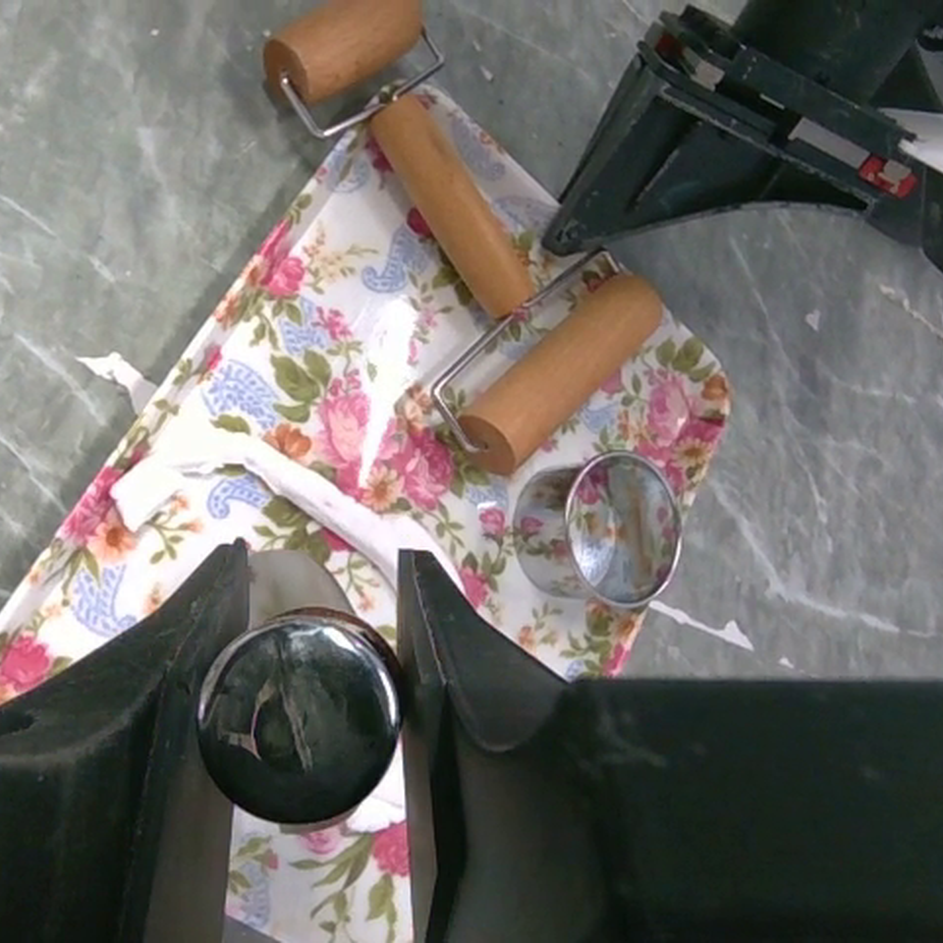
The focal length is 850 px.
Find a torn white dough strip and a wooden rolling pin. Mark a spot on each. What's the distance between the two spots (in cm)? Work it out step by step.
Torn white dough strip: pixel (107, 368), depth: about 28.8 cm
Wooden rolling pin: pixel (541, 391), depth: about 32.4 cm
Offset across the image: about 15.4 cm
Depth offset = 32.4 - 28.8 = 3.6 cm
Straight-line distance = sqrt(offset across the image^2 + depth offset^2) = sqrt(15.4^2 + 3.6^2) = 15.8 cm
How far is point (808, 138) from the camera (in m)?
0.301
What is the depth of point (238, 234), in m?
0.314
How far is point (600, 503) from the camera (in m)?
0.341
